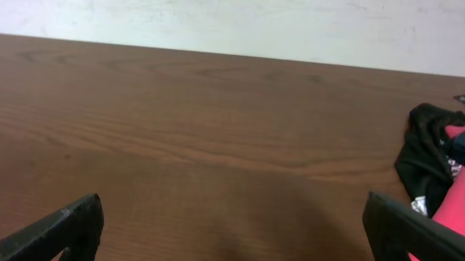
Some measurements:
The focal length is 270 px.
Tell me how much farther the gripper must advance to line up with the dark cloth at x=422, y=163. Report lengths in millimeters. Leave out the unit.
210
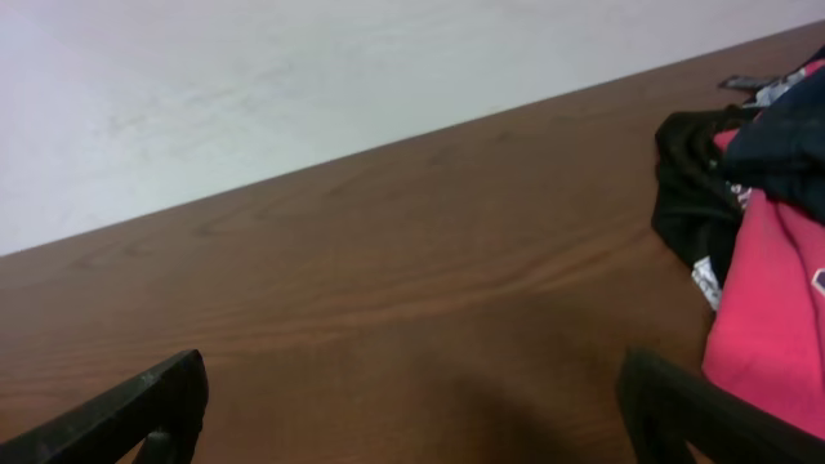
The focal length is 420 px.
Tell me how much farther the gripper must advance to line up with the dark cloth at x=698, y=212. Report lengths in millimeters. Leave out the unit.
232
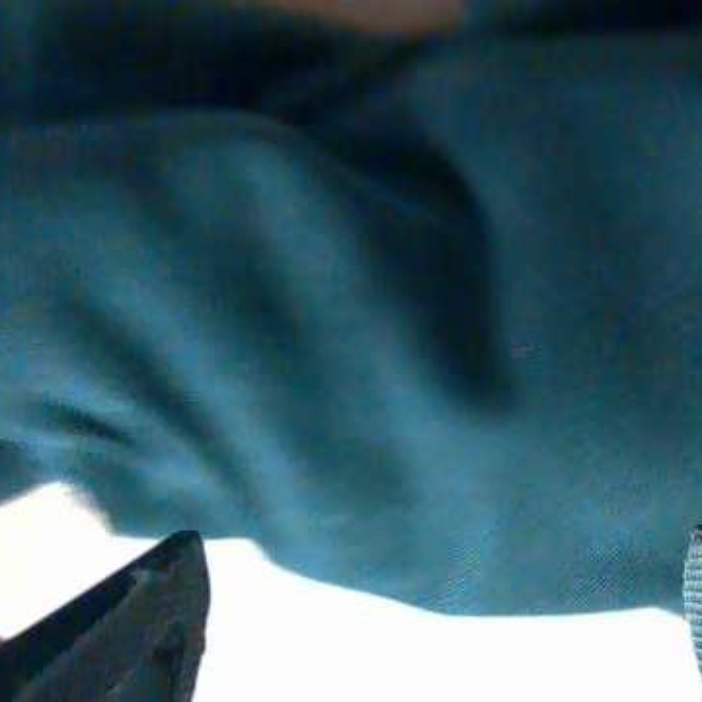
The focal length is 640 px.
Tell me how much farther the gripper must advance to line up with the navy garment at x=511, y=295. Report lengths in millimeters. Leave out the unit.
44
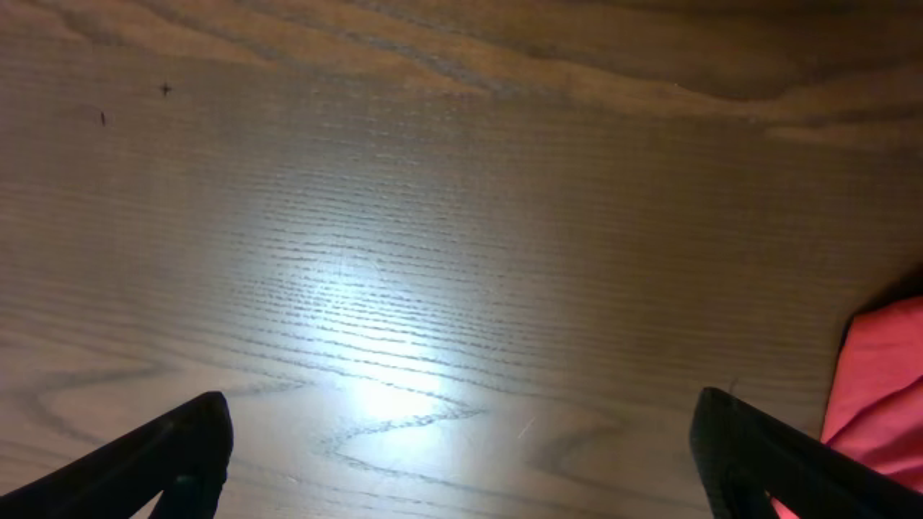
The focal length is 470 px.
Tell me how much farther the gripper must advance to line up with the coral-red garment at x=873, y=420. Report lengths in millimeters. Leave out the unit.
137
